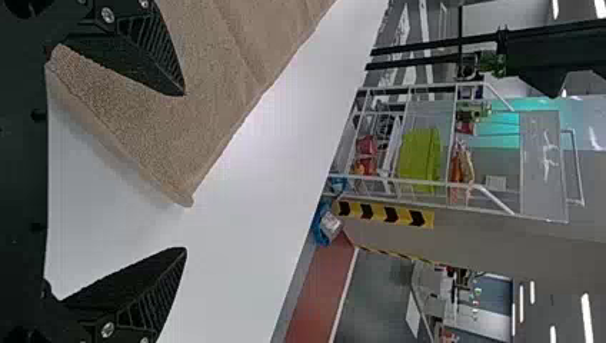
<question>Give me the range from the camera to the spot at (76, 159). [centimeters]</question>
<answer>Roughly 22.9 centimeters from the viewpoint.</answer>
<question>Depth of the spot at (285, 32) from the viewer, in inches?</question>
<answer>17.9 inches, roughly.</answer>
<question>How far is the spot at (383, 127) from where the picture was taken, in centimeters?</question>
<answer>I'd say 242.1 centimeters.</answer>
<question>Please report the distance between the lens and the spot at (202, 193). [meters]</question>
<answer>Roughly 0.337 meters.</answer>
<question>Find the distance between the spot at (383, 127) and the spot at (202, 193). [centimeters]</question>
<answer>roughly 222.9 centimeters</answer>
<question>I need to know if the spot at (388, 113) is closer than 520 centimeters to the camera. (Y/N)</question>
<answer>Y</answer>
